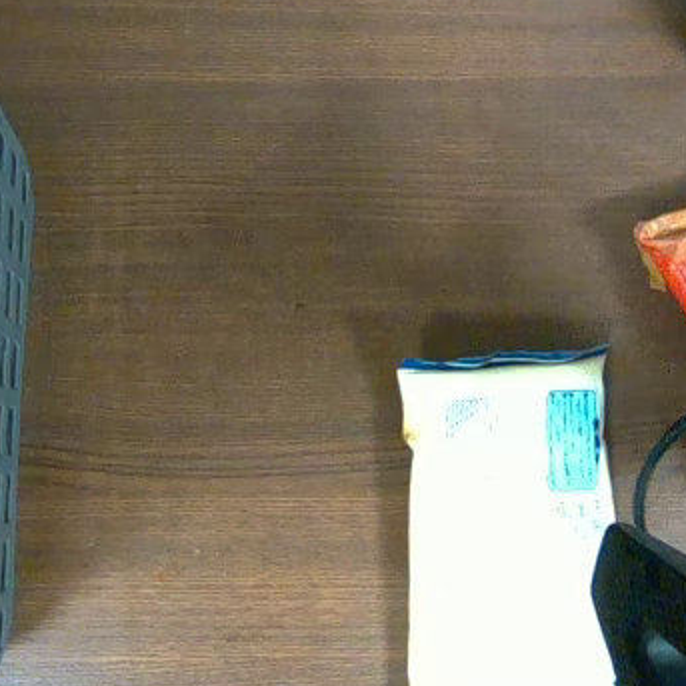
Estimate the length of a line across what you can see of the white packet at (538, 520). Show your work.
Real size ≈ 11.6 cm
Opposite edges: (411, 525), (615, 518)
Size in the image = √((615 − 411)² + (525 − 518)²) = 204 px
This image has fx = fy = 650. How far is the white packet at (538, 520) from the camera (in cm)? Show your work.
Depth = focal length × real size ÷ size in the image = 650 × 11.6 ÷ 204 = 37.0 cm
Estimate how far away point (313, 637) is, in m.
0.394
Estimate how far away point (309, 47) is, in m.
0.460
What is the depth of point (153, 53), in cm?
46.0
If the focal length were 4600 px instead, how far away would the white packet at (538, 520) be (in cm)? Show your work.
Depth = focal length × real size ÷ size in the image = 4600 × 11.6 ÷ 204 = 261.6 cm
